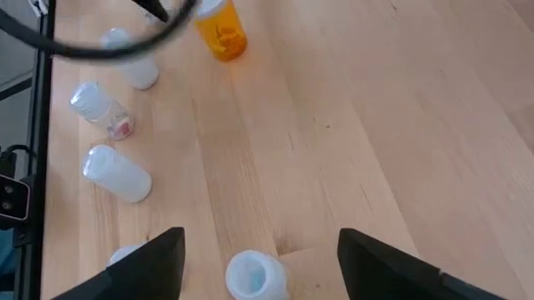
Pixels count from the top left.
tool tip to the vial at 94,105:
260 millimeters
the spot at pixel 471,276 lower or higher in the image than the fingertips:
lower
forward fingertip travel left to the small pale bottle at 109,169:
161 millimeters
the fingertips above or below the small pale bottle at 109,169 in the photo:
below
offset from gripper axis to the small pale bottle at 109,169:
left: 113 millimeters and down: 29 millimeters
